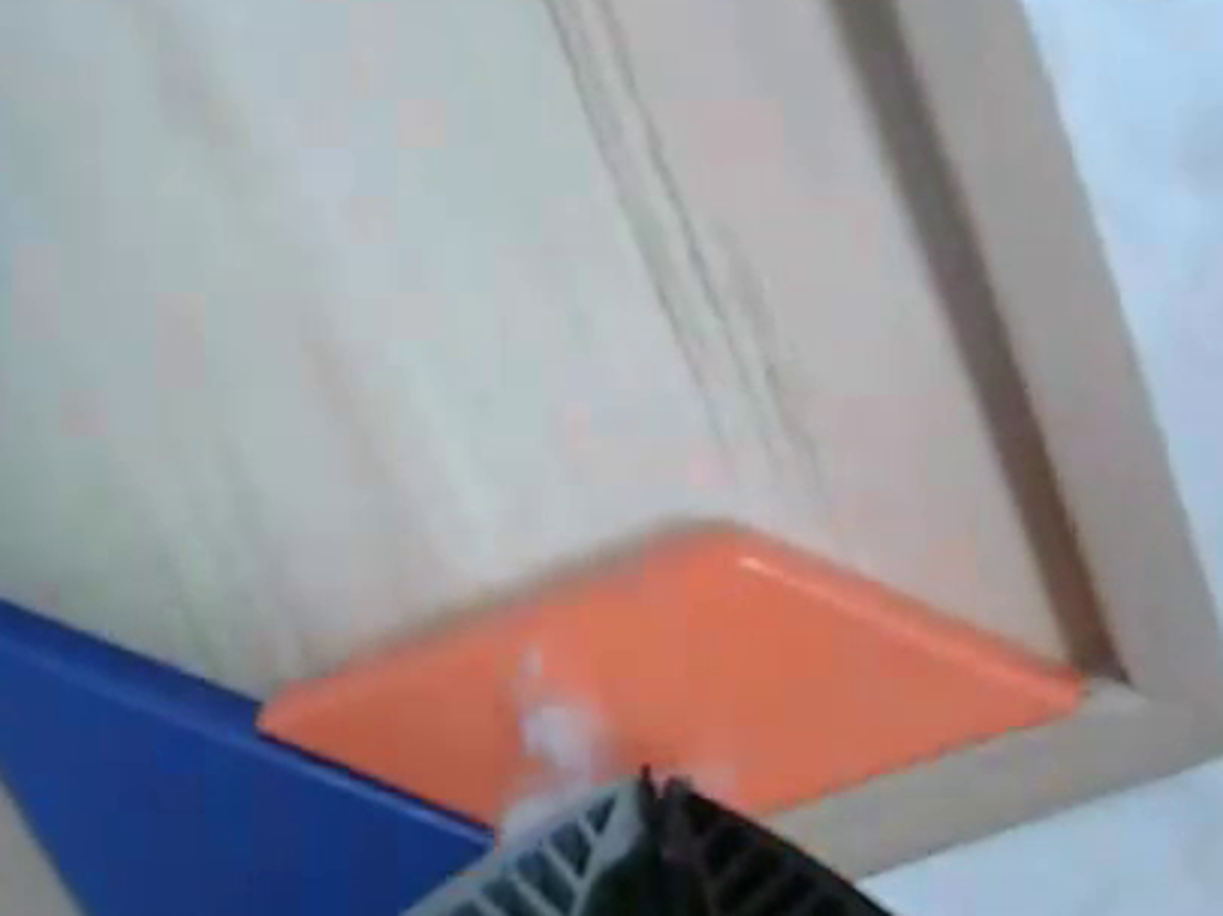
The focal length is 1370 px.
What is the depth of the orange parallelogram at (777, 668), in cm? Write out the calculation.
True size ≈ 6.7 cm
Edges: (289, 685), (1060, 659)
Apparent size = √((1060 - 289)² + (685 - 659)²) = 771 px
Depth = focal length · true size / apparent size = 1370 · 6.7 / 771 = 11.9 cm
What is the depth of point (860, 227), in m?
0.107
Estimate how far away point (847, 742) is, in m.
0.117
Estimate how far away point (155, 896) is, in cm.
12.1
